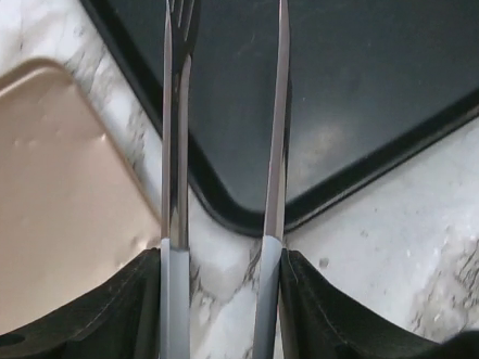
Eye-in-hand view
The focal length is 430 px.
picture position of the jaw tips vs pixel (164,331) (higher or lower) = higher
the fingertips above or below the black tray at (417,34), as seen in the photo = below
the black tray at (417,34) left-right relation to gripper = right
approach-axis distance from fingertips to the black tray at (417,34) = 16.4 centimeters
